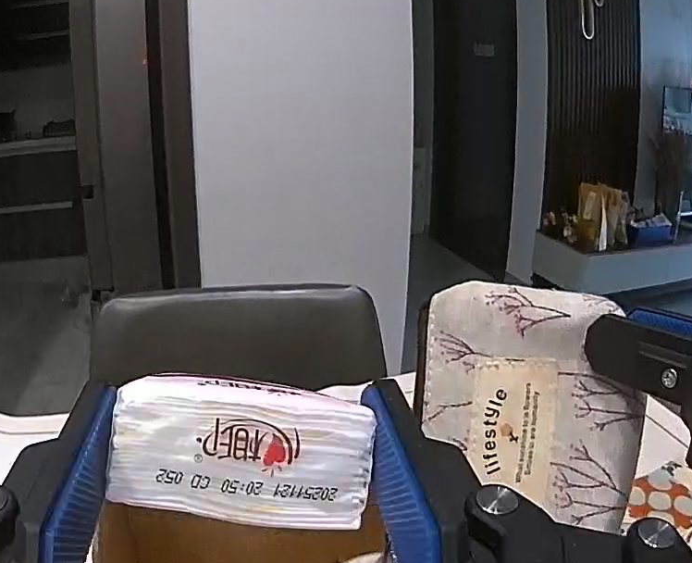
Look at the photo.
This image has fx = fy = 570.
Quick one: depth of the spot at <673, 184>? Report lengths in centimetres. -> 254.0
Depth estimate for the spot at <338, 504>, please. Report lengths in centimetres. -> 11.0
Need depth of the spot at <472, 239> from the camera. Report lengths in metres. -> 3.363
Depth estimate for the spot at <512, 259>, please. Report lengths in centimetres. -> 293.3
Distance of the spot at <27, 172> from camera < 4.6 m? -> Yes.
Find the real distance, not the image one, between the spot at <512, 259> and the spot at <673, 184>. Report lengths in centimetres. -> 96.7
